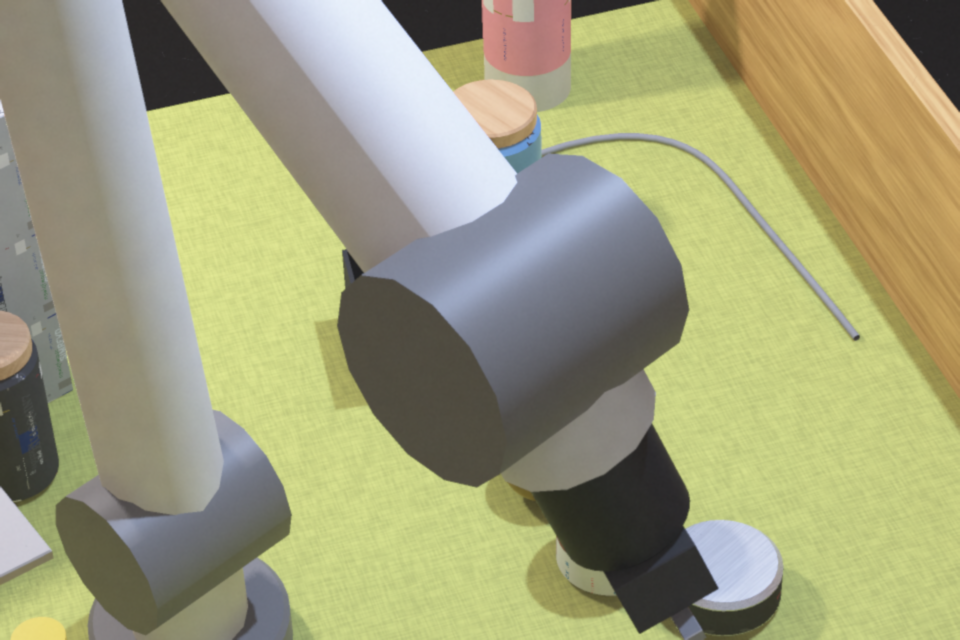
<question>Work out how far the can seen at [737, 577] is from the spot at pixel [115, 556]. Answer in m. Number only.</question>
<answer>0.43</answer>
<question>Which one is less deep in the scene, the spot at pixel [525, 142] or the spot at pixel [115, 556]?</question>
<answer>spot at pixel [115, 556]</answer>
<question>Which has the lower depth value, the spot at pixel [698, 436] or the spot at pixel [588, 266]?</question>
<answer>spot at pixel [588, 266]</answer>
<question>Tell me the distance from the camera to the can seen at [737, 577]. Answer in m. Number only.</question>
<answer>1.76</answer>
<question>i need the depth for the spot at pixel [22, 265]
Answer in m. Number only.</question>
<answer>1.87</answer>
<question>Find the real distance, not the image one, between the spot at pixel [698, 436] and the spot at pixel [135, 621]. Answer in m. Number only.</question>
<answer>0.47</answer>
